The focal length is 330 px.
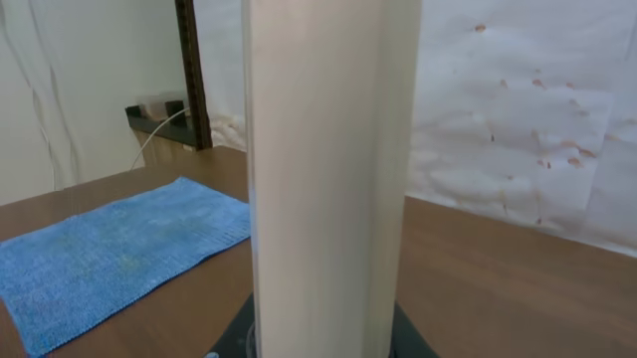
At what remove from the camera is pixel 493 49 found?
40.1 cm

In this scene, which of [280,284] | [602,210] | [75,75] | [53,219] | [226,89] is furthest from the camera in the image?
[75,75]

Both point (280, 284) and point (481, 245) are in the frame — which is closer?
point (280, 284)

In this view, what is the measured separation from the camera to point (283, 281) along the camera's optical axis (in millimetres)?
60

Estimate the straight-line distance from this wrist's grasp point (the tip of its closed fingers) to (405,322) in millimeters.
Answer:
33

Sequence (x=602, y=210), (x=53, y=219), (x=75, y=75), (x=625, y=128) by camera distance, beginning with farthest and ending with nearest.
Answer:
(x=75, y=75) > (x=53, y=219) > (x=602, y=210) > (x=625, y=128)

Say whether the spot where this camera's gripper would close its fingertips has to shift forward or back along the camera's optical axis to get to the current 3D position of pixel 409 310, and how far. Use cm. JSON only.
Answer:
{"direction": "forward", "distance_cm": 21.2}

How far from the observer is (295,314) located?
61 millimetres

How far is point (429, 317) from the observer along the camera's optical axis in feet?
0.989

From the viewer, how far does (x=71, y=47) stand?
1.239 meters

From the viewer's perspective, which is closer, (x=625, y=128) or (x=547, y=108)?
(x=625, y=128)

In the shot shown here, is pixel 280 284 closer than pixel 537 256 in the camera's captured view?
Yes

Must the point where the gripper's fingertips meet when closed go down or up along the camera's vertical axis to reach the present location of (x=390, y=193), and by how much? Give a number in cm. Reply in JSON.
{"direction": "up", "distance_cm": 2.8}

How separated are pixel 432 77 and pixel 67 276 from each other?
21.39 inches

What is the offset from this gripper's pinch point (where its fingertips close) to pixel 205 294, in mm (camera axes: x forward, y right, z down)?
(252, -120, 93)

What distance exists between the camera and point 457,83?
44.1 centimetres

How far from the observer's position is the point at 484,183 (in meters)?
0.452

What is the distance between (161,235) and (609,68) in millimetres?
580

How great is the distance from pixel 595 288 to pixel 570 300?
0.037 metres

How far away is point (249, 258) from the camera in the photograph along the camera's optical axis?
409 millimetres

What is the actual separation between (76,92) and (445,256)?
1.494m

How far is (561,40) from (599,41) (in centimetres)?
3.2

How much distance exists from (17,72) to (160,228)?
1144mm

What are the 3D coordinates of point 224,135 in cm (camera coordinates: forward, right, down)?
(90.9, -25.6, -12.6)

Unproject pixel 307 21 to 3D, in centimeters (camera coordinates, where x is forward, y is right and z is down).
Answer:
(5.0, -0.1, -2.4)

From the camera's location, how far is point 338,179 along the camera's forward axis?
0.056 metres

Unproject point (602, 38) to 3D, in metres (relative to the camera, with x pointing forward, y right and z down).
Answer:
(0.333, 0.294, -0.147)
